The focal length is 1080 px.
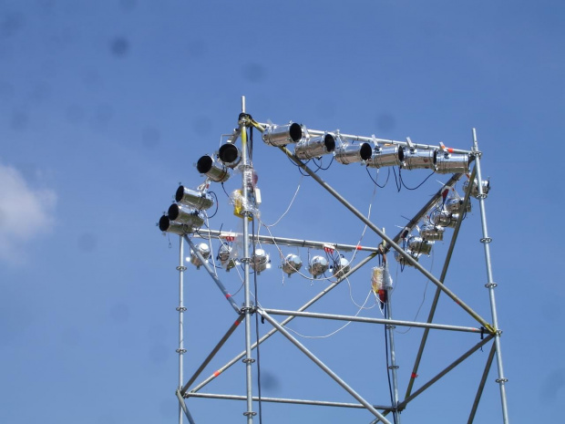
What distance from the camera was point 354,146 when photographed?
19.0 metres

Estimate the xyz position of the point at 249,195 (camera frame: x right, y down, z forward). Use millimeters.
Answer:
(-554, -273, 17984)

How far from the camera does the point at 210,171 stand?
1911cm

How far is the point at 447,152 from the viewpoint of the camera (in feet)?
64.1

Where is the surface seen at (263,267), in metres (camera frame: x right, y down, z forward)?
(-0.38, 1.14, 22.14)

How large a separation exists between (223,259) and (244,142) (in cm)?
419

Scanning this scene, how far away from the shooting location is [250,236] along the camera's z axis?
819 inches

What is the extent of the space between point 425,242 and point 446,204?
48.5 inches

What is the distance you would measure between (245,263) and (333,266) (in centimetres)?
586

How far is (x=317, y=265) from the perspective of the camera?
22.6 metres

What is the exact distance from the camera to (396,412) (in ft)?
69.9

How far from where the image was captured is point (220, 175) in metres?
19.2

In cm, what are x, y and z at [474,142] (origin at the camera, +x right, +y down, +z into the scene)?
(347, -125, 1955)

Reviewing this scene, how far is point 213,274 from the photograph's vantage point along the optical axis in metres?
19.0

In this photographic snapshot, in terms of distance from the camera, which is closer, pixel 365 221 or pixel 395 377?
pixel 365 221

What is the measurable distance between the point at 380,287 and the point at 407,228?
57.5 inches

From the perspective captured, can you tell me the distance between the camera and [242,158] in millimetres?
18281

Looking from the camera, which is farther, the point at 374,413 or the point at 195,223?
the point at 195,223

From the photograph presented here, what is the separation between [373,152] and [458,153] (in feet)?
5.29

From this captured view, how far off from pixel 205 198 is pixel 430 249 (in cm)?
488
